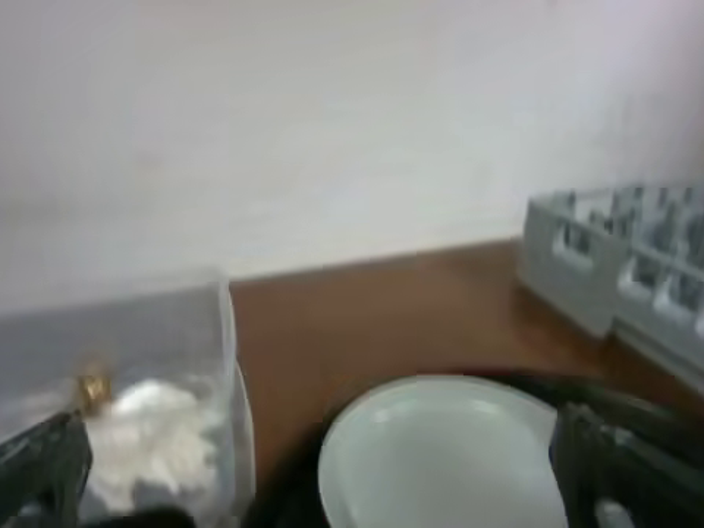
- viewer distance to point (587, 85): 0.696 m.
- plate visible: Yes.
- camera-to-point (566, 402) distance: 0.392 m.
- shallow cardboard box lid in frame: No.
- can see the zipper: No.
